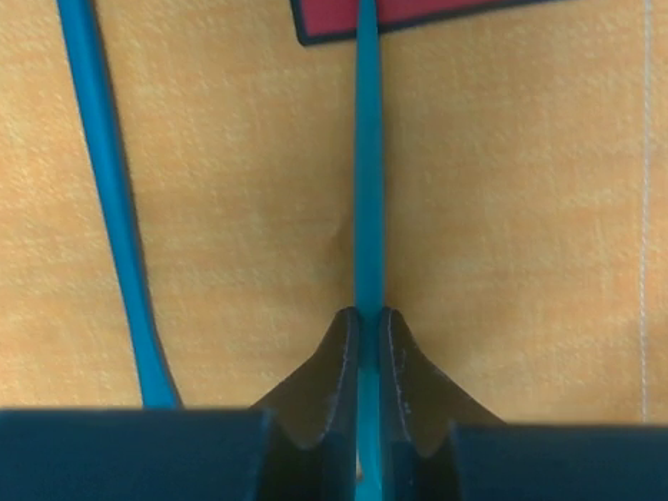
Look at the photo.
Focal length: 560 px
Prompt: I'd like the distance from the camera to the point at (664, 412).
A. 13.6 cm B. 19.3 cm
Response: A

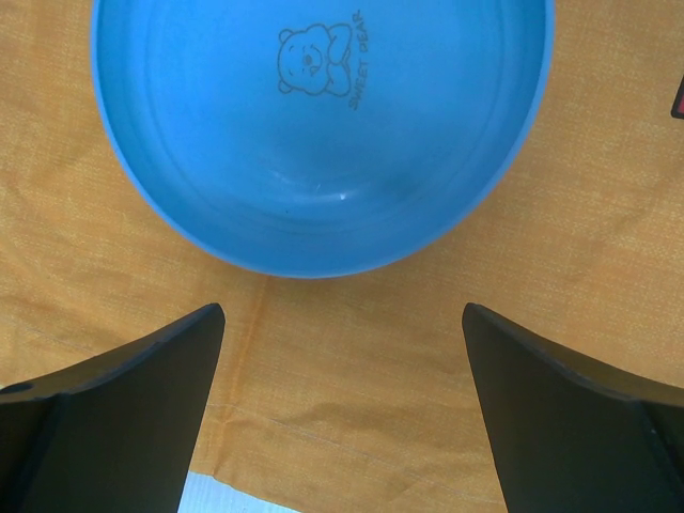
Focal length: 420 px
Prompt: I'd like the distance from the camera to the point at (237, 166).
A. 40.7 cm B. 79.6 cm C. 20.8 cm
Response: C

